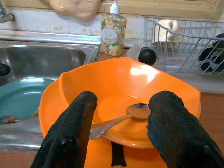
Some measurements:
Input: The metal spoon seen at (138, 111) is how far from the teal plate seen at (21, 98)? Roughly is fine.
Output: 361 millimetres
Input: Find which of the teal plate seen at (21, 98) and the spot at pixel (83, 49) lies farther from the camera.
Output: the spot at pixel (83, 49)
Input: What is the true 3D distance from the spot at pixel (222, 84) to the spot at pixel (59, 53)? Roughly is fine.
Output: 514 millimetres
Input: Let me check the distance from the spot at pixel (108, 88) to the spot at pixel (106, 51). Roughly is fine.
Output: 245 millimetres
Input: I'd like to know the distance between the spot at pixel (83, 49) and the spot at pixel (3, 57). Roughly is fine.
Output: 291 millimetres
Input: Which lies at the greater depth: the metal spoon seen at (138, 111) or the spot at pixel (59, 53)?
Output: the spot at pixel (59, 53)
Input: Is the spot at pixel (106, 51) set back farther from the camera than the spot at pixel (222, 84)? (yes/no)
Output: yes
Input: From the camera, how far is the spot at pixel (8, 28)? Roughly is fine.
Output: 598 millimetres
